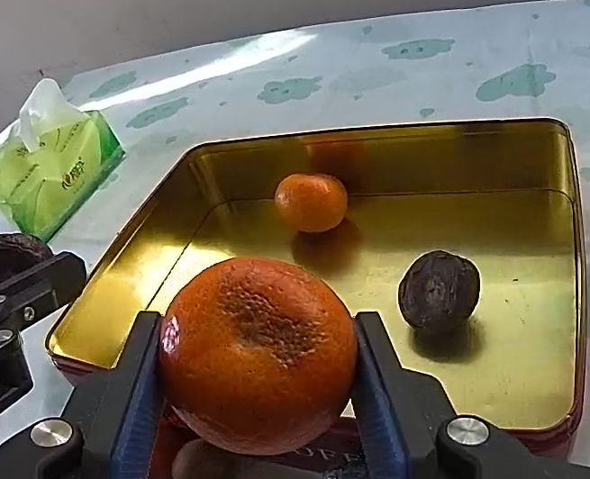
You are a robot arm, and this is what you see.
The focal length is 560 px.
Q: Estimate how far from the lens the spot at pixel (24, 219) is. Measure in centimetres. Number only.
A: 40.3
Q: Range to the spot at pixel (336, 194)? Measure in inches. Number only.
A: 12.1
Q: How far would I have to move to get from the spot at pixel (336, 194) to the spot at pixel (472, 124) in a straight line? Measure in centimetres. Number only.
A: 8.5
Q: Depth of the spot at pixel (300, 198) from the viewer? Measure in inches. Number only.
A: 12.2
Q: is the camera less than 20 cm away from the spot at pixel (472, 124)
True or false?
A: false
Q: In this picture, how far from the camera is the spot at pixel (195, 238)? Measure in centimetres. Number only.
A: 36.2
